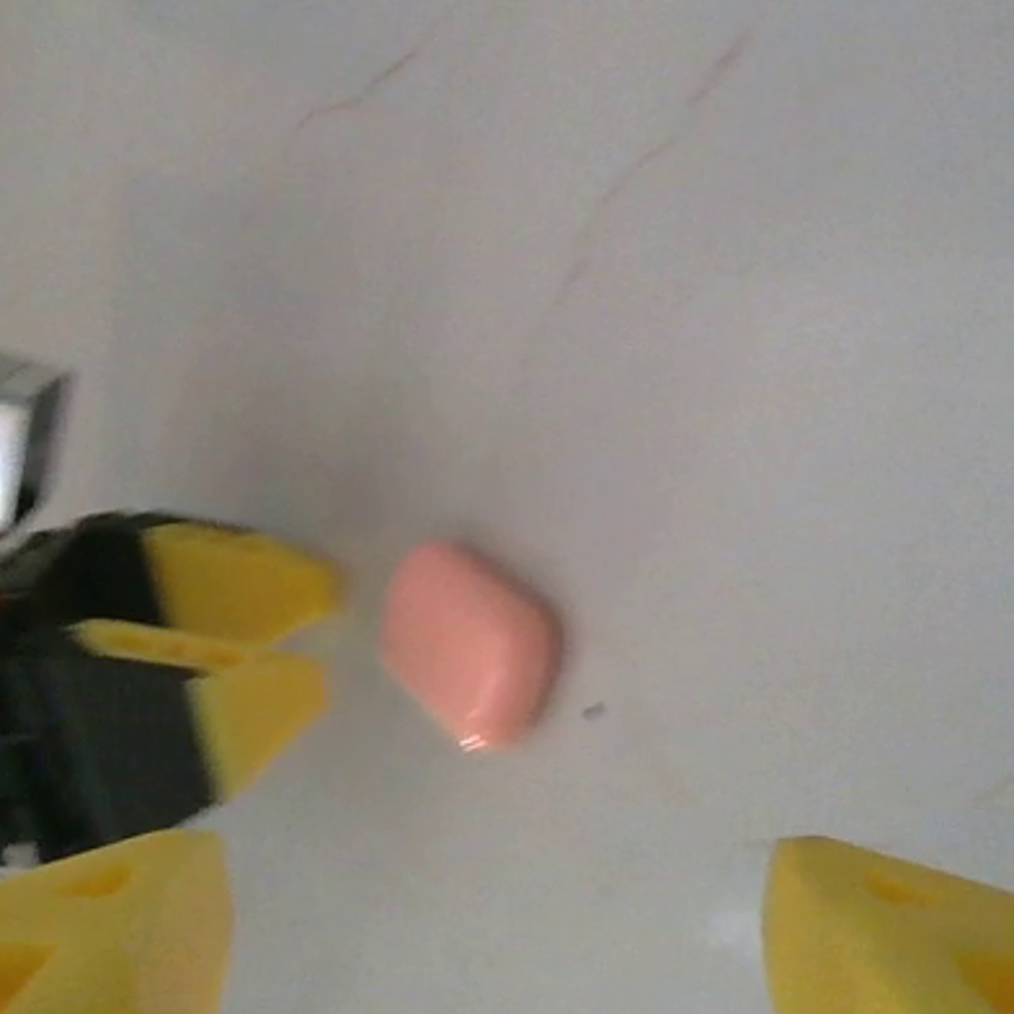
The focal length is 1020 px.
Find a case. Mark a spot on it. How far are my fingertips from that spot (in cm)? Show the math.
Where the fingertips would meet: pixel (497, 881), depth: about 9.4 cm
Case: pixel (470, 641), depth: about 27.0 cm
Forward = object depth - fingertip depth = 27.0 - 9.4 = 17.6 cm
Right of the fingertips: about -0.4 cm
Down from the fingertips: about -0.1 cm
Total distance = sqrt(forward^2 + right^2 + down^2) = sqrt(17.6^2 + (-0.4)^2 + (-0.1)^2) = 17.6 cm
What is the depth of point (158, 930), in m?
0.077
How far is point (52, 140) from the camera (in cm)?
56.0
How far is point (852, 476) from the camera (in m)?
0.212
